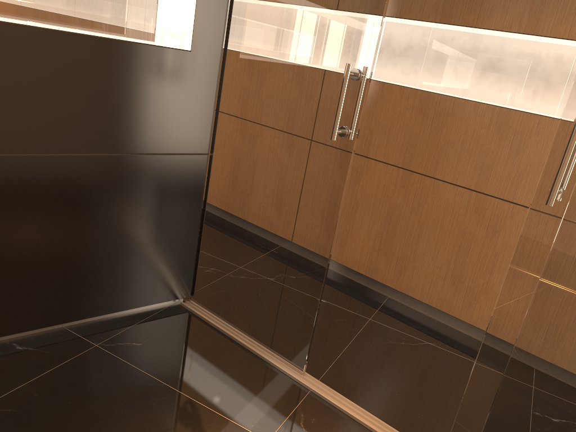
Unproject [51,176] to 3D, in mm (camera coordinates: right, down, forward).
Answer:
(-1050, -176, 2214)

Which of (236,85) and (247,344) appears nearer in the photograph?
(236,85)

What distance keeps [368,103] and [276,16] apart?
50.3 inches

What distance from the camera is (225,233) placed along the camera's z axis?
2717mm

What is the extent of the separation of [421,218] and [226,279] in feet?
4.51

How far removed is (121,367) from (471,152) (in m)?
2.30

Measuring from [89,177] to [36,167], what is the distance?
24 cm

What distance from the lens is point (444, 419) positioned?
7.94 ft

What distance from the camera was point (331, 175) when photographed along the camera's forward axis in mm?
2240

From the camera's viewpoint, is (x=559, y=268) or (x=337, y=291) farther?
(x=337, y=291)

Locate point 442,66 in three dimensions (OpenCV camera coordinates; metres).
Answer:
(0.95, -0.92, 3.07)

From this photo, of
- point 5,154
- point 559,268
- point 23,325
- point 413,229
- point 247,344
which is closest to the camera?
point 559,268

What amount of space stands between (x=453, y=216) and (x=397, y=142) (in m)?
0.61

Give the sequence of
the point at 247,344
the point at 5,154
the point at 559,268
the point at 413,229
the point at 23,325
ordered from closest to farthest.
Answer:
the point at 559,268 < the point at 5,154 < the point at 23,325 < the point at 247,344 < the point at 413,229

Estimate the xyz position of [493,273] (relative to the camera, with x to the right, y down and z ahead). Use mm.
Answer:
(1258, 354, 3061)

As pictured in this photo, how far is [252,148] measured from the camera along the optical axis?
8.22ft

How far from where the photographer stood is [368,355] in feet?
9.29

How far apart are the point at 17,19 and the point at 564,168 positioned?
2050 mm

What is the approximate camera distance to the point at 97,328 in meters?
2.61

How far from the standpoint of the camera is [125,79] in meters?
2.27

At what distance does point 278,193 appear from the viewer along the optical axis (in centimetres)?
244

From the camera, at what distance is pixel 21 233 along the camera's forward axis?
222 centimetres
